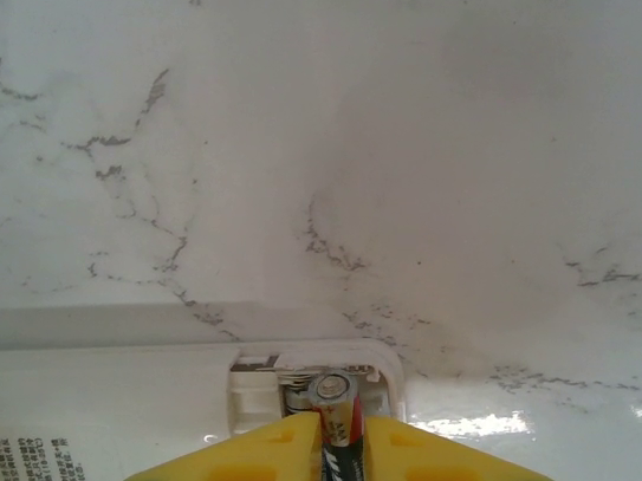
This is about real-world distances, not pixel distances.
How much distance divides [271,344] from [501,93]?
0.240 feet

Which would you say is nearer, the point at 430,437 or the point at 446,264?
the point at 430,437

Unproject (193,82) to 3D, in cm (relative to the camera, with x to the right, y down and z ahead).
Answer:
(-2.7, -3.3, 10.0)

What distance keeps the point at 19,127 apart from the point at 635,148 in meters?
0.13

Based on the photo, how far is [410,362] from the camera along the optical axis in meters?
0.10

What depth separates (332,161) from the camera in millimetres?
98

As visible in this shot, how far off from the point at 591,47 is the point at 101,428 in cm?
12.7

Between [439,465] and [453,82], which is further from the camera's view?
[453,82]

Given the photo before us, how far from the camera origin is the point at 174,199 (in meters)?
0.11

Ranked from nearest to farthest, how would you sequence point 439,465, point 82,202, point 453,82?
point 439,465, point 453,82, point 82,202

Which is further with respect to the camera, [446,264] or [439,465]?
[446,264]

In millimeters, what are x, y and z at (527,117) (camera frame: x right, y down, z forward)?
(40, -24, 89)

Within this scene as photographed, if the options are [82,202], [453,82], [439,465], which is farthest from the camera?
[82,202]

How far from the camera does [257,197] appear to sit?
10.3cm

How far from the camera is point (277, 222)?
10.3cm

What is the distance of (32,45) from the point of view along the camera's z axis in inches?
4.14

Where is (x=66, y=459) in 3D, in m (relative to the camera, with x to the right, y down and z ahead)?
(-0.058, 0.050, 0.106)

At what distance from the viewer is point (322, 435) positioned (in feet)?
0.29

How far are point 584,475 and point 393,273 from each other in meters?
0.07

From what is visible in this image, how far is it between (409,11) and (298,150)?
0.113ft

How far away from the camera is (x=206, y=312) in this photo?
0.365 feet

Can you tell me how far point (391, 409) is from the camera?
102mm

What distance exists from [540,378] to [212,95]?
94 mm
